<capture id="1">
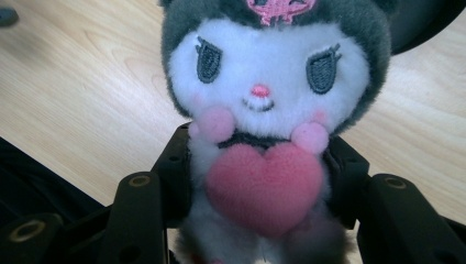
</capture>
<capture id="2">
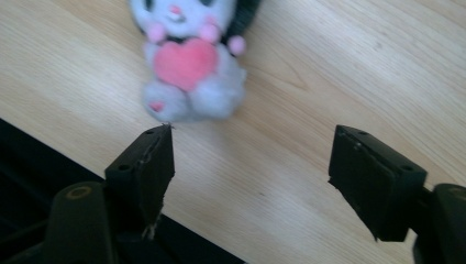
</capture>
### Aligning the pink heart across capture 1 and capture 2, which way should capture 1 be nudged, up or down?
Up

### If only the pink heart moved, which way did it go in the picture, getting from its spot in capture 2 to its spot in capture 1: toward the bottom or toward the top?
Toward the bottom

